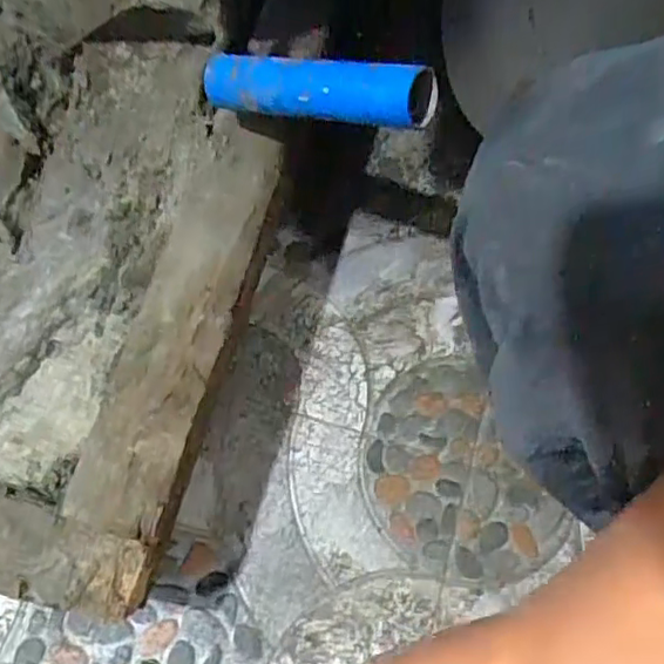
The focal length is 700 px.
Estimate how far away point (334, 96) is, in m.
0.397
